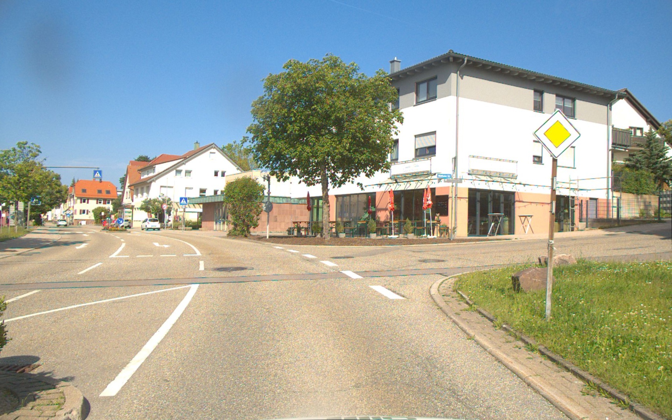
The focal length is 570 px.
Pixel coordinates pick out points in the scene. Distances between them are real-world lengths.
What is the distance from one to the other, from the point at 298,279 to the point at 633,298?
23.5 feet

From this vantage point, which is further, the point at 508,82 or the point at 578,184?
the point at 578,184

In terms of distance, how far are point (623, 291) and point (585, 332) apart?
122 inches

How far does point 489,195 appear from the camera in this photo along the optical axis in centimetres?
3070

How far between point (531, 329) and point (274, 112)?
19.3m

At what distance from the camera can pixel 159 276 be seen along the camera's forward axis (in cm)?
1403

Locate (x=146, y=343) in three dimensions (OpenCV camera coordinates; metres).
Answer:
(-2.32, 1.55, 6.70)

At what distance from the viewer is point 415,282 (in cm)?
1229

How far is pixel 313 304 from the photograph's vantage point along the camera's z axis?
9.53m

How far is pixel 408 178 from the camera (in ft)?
104

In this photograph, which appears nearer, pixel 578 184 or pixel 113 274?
pixel 113 274

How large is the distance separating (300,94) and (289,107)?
86 cm

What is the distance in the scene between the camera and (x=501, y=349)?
20.5 ft

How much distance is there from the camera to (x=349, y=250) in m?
22.9

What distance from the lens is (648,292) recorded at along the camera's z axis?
8382mm

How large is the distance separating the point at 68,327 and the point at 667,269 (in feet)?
34.1

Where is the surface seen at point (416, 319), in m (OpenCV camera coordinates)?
(1.07, 1.53, 8.05)

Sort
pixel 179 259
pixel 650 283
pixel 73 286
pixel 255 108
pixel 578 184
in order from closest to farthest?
1. pixel 650 283
2. pixel 73 286
3. pixel 179 259
4. pixel 255 108
5. pixel 578 184

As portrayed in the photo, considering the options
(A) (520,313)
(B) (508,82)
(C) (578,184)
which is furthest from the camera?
(C) (578,184)

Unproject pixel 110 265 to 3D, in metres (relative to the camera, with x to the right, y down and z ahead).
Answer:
(-6.93, 1.69, 17.00)

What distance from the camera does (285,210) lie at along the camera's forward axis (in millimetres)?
56235

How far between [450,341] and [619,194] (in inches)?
1345
